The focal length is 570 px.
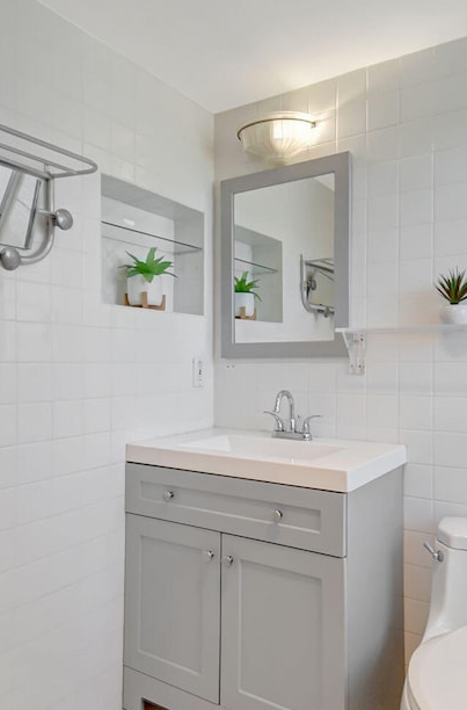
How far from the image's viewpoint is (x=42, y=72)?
1778 mm

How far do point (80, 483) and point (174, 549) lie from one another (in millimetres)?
368

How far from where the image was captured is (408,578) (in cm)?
183

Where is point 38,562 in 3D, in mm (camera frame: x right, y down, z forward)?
(-575, 616, 1659)

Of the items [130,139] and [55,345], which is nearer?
[55,345]

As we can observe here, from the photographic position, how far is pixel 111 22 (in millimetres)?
1877

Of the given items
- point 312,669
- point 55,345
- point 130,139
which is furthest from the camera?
point 130,139

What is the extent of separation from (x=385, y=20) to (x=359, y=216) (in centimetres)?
58

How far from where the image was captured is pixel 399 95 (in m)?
2.00

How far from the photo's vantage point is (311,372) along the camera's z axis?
7.02 ft

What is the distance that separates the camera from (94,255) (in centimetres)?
190

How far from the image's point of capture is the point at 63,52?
1.84 m

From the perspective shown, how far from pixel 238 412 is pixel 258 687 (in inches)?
41.5

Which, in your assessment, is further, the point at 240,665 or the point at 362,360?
the point at 362,360

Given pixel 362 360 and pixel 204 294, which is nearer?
pixel 362 360

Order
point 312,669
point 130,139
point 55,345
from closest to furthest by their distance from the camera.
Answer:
1. point 312,669
2. point 55,345
3. point 130,139

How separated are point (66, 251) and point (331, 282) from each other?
908mm

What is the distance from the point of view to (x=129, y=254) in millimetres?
2154

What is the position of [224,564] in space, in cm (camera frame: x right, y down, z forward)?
(-3, 64, 167)

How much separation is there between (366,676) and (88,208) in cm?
165

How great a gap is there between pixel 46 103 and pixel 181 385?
3.36 ft

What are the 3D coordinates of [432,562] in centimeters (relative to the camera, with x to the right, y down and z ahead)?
(66, 68, 178)

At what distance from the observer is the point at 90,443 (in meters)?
1.84
